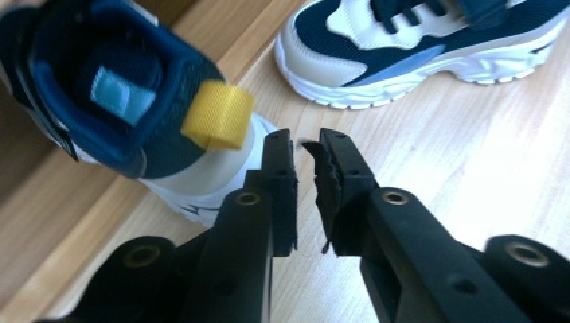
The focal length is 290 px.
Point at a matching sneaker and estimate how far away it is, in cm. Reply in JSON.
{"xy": [360, 49], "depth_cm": 19.3}
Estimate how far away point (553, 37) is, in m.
0.216
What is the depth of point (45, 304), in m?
0.180
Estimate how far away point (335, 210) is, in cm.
8.8
